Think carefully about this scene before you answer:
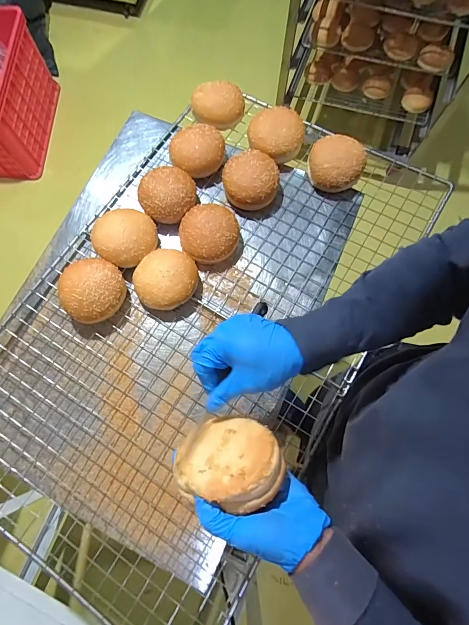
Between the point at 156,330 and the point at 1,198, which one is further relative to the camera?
the point at 1,198

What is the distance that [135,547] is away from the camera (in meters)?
0.50

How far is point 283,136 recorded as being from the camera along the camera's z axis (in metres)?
0.63

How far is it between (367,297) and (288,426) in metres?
0.25

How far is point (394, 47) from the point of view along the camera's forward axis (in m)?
1.15

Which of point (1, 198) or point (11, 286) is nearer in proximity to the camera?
point (1, 198)

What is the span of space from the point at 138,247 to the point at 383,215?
44.1 centimetres

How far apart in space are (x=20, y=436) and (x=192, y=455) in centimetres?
35.3

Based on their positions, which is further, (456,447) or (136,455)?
(136,455)

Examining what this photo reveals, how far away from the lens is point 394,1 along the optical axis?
1.04 m

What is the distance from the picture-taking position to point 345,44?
4.012 ft

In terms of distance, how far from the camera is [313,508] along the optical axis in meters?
0.34

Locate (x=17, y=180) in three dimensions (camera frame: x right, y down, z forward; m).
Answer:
(-1.077, -0.652, 1.602)

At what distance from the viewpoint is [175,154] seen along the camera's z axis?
0.61 metres

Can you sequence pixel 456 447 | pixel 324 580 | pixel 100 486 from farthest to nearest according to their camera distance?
pixel 100 486, pixel 324 580, pixel 456 447

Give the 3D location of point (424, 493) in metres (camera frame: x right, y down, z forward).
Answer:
(0.143, 0.138, 0.278)

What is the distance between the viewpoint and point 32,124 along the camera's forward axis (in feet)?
4.95

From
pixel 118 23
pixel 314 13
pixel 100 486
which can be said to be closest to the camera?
pixel 100 486

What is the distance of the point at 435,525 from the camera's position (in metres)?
0.26

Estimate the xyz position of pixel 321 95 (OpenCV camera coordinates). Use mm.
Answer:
(335, -855, 1349)

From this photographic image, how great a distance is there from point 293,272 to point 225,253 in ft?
0.41

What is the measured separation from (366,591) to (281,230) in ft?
1.66

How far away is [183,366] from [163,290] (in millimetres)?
128
